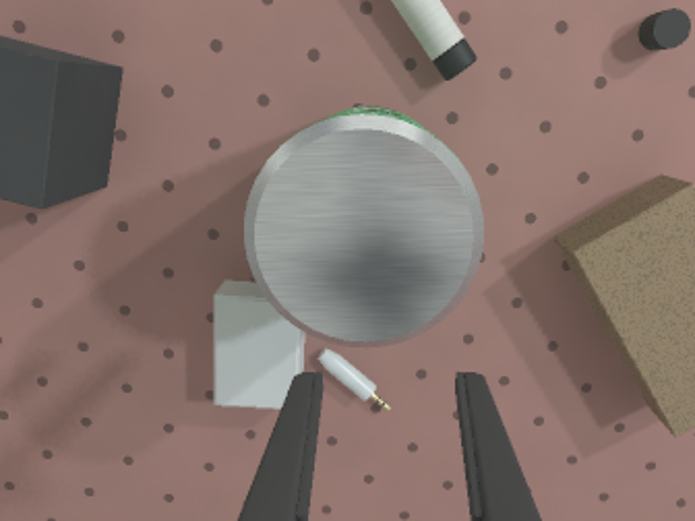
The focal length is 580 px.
[INFO] sideways offset of the box @ (671,302) from fingertips: 12.9 cm to the right.
[INFO] fingertips to the plug: 16.5 cm.
[INFO] the box @ (671,302) depth along approach from the fingertips: 10.9 cm.
[INFO] the cap left/right of gripper: Right.
[INFO] gripper advance to level with the cube @ (3,116): 11.0 cm.
[INFO] the cube @ (3,116) offset from gripper (L/R): 14.4 cm to the left.
